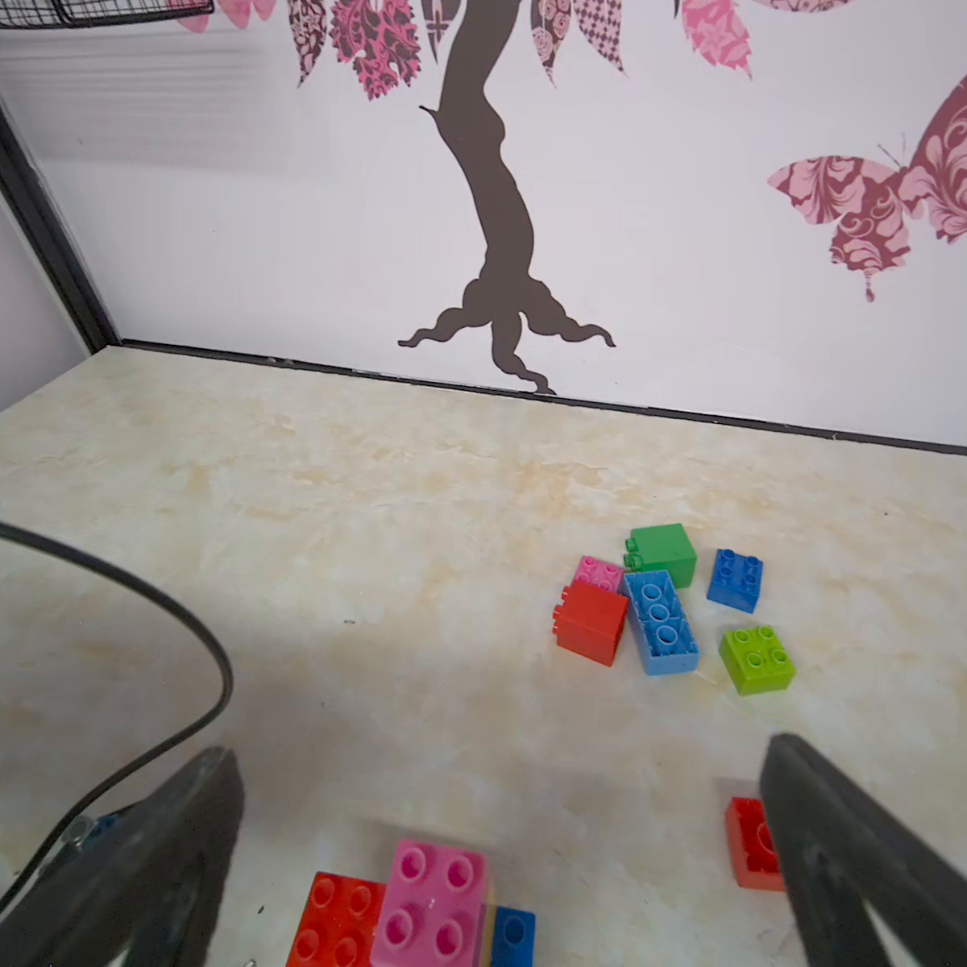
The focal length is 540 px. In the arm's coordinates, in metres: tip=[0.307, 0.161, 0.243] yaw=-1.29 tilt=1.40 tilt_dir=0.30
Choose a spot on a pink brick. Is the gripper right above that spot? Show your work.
Pink brick: pixel (437, 884)
Going straight down, the gripper lands: below the image
Offset right in the image ≈ -0.032 m
Offset up in the image ≈ 0.025 m
Image right, in the arm's axes = (cos(yaw), sin(yaw)) = (cos(-1.29), sin(-1.29)) = (0.277, -0.961)
Image up, in the arm's axes = (-sin(yaw), cos(yaw)) = (0.961, 0.277)
Move = offset right · image right + offset up · image up = -0.032 · (0.277, -0.961) + 0.025 · (0.961, 0.277) = (0.015, 0.038) m
Goal = tip + move = (0.307, 0.161) + (0.015, 0.038) = (0.322, 0.199) m
Length of the move = √(0.015² + 0.038²) = 0.041 m
Lined up (within 0.02 m)? 0.041 ≥ 0.02, so no
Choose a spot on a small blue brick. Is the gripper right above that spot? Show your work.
Small blue brick: pixel (663, 636)
Going straight down, the gripper lands: below the image
Offset right in the image ≈ 0.091 m
Offset up in the image ≈ 0.181 m
Image right, in the arm's axes = (cos(yaw), sin(yaw)) = (cos(-1.29), sin(-1.29)) = (0.277, -0.961)
Image up, in the arm's axes = (-sin(yaw), cos(yaw)) = (0.961, 0.277)
Move = offset right · image right + offset up · image up = 0.091 · (0.277, -0.961) + 0.181 · (0.961, 0.277) = (0.199, -0.037) m
Goal = tip + move = (0.307, 0.161) + (0.199, -0.037) = (0.506, 0.124) m
Length of the move = √(0.199² + (-0.037)²) = 0.202 m
Lined up (within 0.02 m)? 0.202 ≥ 0.02, so no
